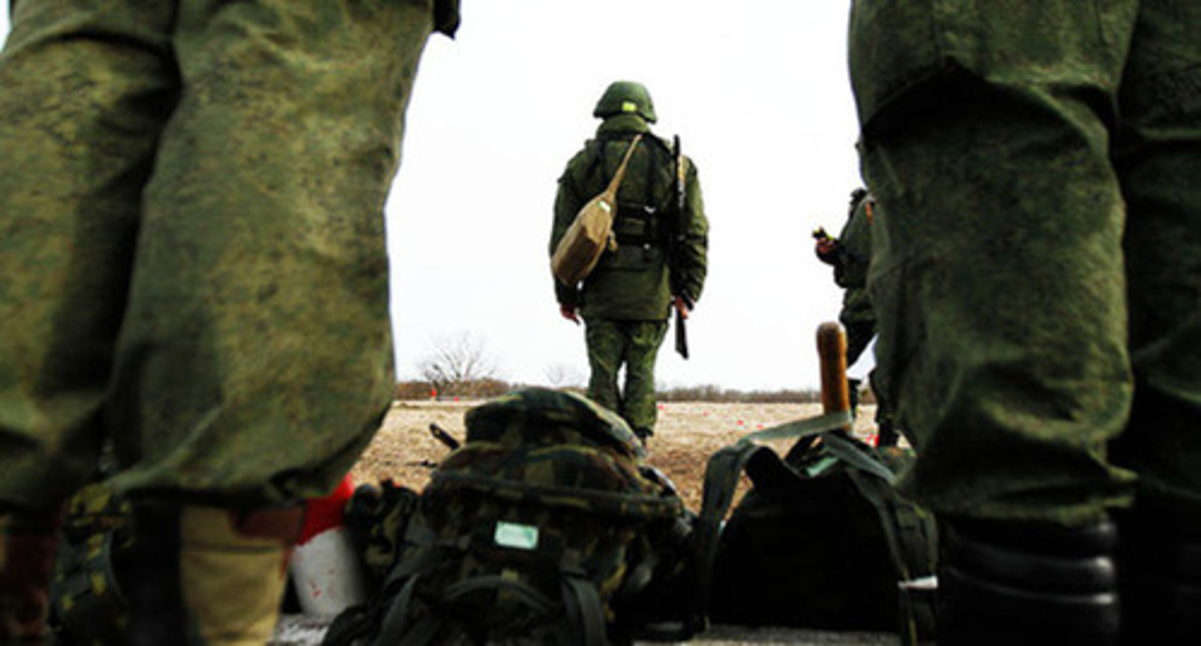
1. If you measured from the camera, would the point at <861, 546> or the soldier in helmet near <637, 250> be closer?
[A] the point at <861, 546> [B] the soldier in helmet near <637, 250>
A
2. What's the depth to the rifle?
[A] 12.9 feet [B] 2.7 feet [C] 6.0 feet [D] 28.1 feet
A
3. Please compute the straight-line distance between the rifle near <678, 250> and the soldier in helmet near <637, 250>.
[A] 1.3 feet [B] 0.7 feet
B
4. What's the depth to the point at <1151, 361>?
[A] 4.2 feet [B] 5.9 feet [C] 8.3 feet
A
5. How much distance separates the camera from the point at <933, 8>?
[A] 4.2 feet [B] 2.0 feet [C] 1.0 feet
A
